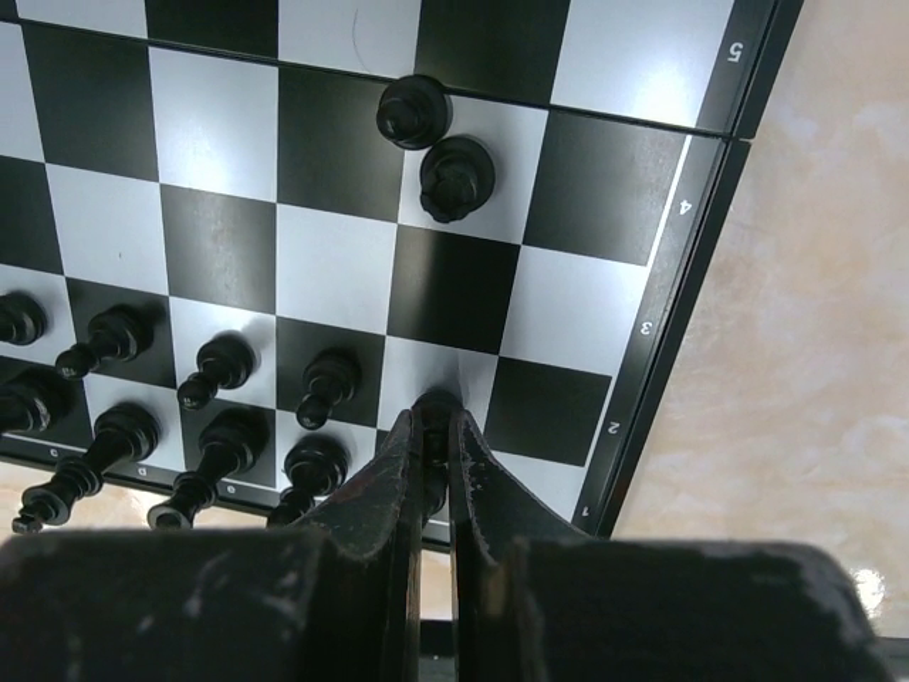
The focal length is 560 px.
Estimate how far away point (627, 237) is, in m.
0.135
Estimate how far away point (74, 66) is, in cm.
13.2
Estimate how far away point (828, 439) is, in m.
0.171
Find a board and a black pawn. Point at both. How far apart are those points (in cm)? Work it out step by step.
Board: at (200, 174), depth ≈ 14.0 cm
Black pawn: at (225, 361), depth ≈ 15.6 cm
Offset across the image ≈ 4.8 cm
Depth offset = 15.6 - 14.0 = 1.6 cm
Straight-line distance = √(offset across the image² + depth offset²) = √(4.8² + 1.6²) = 5.1 cm
